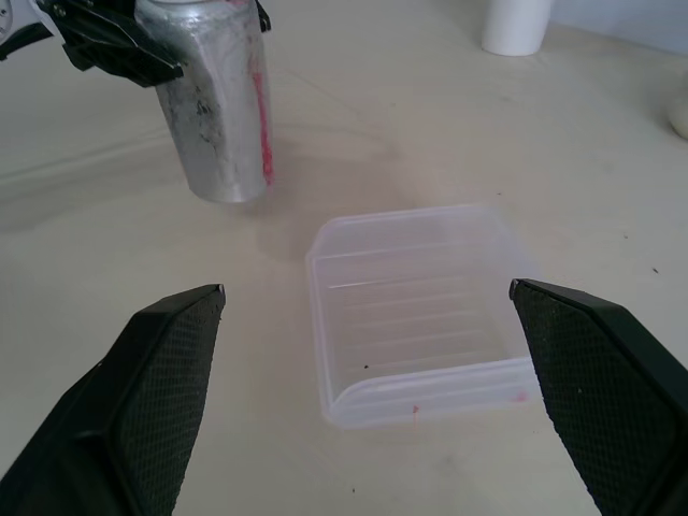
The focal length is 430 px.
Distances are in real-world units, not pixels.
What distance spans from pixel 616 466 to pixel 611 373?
14 millimetres

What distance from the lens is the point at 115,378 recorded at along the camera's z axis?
0.201ft

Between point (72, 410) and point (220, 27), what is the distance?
0.18m

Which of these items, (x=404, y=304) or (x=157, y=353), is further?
(x=404, y=304)

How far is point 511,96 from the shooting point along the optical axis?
1.402 ft

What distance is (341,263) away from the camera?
256 mm

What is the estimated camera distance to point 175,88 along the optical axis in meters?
0.20

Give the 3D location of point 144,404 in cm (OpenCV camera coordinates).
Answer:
(-2.8, 2.2, 6.2)

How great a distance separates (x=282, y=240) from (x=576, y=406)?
0.22 m

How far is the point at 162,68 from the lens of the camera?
18.7 cm

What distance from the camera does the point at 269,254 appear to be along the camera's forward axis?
0.27 metres

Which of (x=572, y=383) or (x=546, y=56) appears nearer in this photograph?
(x=572, y=383)

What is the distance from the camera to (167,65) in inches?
7.30

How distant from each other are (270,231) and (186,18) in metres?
0.14

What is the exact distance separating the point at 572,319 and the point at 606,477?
0.03 m

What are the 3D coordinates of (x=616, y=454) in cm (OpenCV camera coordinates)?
(4.4, 3.1, 6.5)

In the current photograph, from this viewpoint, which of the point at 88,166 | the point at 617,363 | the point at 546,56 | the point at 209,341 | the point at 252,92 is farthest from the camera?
the point at 546,56

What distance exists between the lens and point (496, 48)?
1.616 ft

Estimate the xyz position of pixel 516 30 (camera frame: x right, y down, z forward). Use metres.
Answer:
(0.199, -0.253, 0.465)

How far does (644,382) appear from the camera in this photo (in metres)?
0.06

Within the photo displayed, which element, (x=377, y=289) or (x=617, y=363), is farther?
(x=377, y=289)

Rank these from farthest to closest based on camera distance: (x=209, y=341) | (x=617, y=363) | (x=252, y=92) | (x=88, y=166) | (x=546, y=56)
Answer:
(x=546, y=56) → (x=88, y=166) → (x=252, y=92) → (x=209, y=341) → (x=617, y=363)
